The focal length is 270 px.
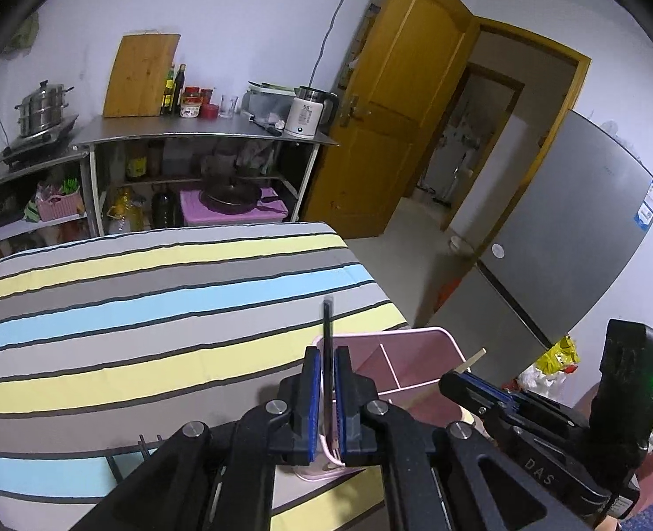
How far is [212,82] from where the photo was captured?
1109mm

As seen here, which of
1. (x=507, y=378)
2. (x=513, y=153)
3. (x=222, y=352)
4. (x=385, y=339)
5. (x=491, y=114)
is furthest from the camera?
(x=491, y=114)

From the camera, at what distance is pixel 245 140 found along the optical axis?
4.361ft

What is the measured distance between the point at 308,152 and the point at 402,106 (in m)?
0.693

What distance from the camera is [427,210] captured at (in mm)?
3267

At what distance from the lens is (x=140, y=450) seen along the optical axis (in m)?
0.177

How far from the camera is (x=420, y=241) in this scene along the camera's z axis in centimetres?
243.5

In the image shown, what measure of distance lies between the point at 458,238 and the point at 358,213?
156.6 centimetres

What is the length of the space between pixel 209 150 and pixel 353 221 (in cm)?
107.9

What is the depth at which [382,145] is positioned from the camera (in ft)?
5.172

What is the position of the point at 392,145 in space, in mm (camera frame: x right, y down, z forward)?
(430, -798, 1619)

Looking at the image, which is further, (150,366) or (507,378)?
(507,378)

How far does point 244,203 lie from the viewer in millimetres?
1265

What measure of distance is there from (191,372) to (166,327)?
0.075 metres

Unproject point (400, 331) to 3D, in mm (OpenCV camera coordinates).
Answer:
(68, 60, 236)

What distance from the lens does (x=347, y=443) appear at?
0.066 meters

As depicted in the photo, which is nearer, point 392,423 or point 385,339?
point 392,423

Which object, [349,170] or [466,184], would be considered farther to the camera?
[466,184]

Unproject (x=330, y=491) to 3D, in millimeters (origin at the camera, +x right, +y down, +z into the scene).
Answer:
(3, 240, 213)

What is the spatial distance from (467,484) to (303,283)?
419mm

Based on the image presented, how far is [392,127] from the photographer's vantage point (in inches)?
59.53

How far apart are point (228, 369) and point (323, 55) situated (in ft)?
5.684

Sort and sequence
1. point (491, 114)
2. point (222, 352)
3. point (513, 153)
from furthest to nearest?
point (491, 114) > point (513, 153) > point (222, 352)
